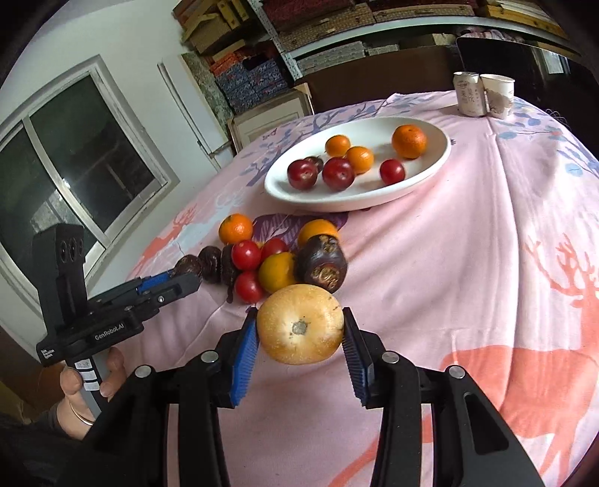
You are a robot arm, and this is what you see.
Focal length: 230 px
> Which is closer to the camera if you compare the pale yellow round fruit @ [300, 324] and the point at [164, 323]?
the pale yellow round fruit @ [300, 324]
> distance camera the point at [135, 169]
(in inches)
42.9 in
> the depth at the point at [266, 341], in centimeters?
10.5 cm
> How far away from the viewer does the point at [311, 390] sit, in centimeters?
13.0 cm
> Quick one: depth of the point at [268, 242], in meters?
0.223 m
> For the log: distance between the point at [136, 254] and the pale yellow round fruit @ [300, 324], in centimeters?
130.9 cm
